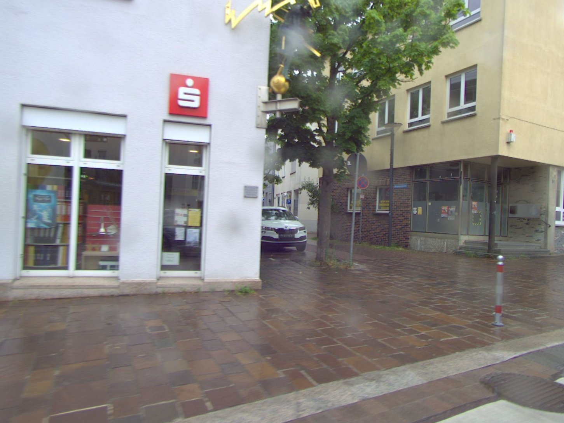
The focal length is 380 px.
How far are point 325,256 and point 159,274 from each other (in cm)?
496

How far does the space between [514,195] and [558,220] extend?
1815mm

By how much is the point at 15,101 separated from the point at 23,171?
1034 mm

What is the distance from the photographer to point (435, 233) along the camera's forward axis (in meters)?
15.3

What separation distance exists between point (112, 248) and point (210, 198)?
2.02 meters

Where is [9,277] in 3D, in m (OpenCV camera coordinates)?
(-4.18, 0.97, 5.81)

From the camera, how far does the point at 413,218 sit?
53.9 feet

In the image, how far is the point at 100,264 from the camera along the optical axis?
6689mm

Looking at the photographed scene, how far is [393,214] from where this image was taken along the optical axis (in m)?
17.3

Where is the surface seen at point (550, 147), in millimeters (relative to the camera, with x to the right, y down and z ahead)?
(10028, -2288, 14455)

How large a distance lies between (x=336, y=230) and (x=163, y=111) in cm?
1558

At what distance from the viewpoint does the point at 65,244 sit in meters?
6.69

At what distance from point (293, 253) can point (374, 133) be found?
28.6 feet

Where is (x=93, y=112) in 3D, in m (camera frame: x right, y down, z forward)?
(-3.06, -1.55, 6.17)

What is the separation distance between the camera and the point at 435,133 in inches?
599

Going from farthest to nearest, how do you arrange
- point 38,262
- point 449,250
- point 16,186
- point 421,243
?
1. point 421,243
2. point 449,250
3. point 38,262
4. point 16,186

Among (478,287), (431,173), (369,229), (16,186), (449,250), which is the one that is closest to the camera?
(478,287)

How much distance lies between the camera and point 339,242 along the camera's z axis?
705 inches

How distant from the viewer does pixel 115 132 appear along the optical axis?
249 inches

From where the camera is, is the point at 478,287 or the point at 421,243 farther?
the point at 421,243

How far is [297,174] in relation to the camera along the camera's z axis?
31206 millimetres

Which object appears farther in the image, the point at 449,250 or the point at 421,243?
the point at 421,243

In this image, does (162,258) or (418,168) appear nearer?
(162,258)
